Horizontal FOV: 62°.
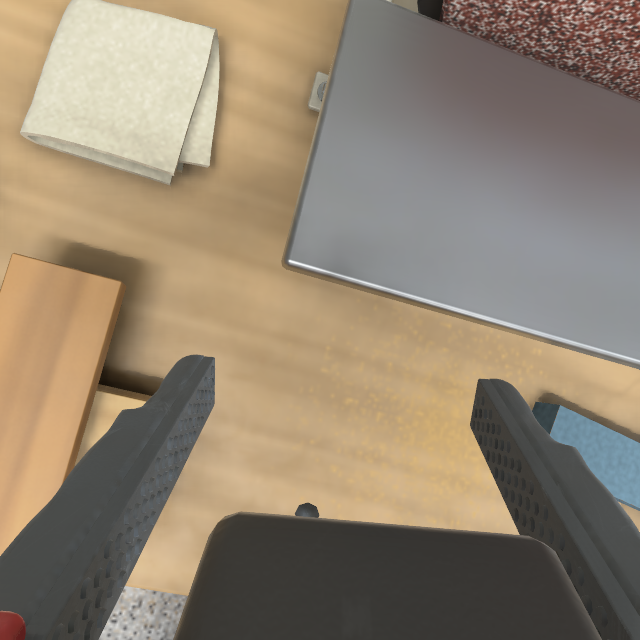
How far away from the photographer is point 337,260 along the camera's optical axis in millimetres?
225

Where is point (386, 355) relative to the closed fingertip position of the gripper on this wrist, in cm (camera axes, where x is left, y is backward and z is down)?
(-4.2, -23.0, 0.4)

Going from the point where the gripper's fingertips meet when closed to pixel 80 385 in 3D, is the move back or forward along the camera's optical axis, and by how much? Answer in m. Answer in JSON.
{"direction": "forward", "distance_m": 0.130}

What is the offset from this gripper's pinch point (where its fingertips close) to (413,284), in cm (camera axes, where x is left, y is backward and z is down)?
(-3.3, -6.4, -3.8)

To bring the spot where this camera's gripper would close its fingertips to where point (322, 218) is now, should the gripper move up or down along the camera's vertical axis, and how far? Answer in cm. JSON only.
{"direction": "up", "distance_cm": 6.5}

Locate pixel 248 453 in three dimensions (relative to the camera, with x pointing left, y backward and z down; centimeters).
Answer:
(5.0, -37.1, 9.3)

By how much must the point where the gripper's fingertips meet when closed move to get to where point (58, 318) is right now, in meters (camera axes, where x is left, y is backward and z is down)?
(0.154, -0.130, -0.023)

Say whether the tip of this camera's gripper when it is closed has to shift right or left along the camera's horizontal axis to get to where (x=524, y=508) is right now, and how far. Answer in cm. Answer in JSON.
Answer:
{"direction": "right", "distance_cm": 3.8}

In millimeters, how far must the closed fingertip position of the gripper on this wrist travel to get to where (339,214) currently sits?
90

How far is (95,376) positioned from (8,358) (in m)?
0.04

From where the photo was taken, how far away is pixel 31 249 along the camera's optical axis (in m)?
0.35

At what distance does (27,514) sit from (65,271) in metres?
0.13

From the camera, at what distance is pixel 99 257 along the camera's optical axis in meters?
0.36

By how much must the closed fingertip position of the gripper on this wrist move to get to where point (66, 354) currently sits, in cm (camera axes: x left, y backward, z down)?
(14.9, -12.9, -0.3)

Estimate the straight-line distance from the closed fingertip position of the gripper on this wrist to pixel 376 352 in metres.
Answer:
0.23

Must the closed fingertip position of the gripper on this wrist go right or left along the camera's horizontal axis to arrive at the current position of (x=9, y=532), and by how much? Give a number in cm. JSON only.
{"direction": "left", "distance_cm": 17.4}

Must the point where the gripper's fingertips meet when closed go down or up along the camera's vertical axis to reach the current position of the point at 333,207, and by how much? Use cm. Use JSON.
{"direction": "up", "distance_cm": 7.0}

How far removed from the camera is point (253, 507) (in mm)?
369

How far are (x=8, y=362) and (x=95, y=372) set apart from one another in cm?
4.5

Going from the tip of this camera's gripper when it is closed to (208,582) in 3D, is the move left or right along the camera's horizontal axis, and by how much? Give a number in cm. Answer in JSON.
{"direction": "left", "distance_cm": 1.6}
